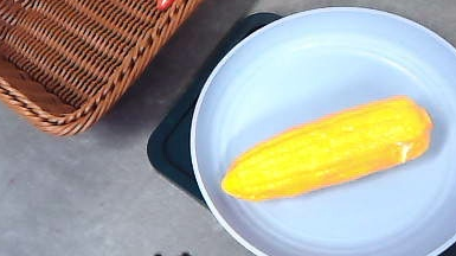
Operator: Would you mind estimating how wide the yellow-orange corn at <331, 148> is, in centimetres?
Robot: 4 centimetres
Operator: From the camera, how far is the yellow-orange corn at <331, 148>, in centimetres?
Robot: 34 centimetres
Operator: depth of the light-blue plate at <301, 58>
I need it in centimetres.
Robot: 41 centimetres
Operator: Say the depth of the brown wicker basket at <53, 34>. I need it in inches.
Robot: 19 inches
